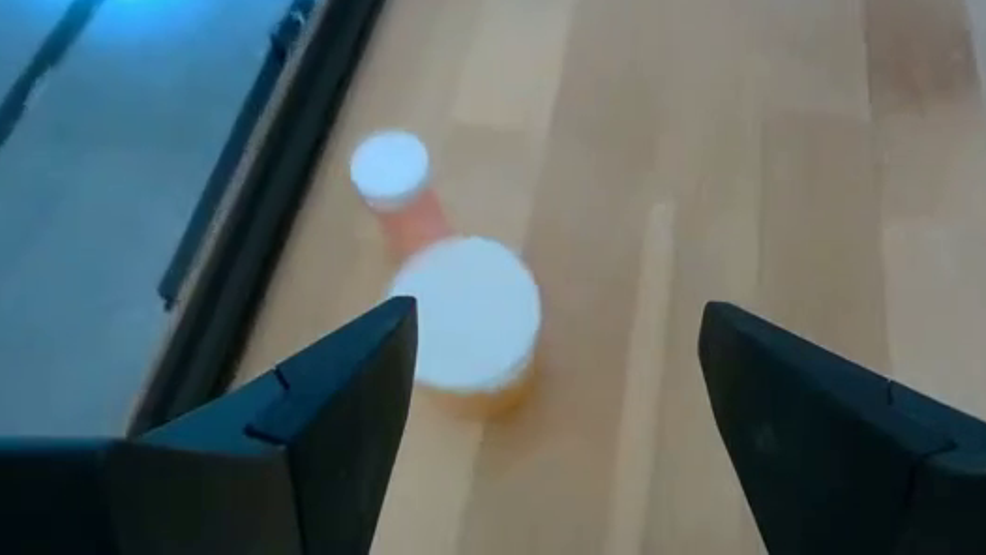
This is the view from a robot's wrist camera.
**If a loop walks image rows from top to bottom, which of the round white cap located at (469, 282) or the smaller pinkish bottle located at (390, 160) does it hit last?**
the round white cap

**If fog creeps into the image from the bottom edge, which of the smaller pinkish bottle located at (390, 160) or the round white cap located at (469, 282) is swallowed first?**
the round white cap

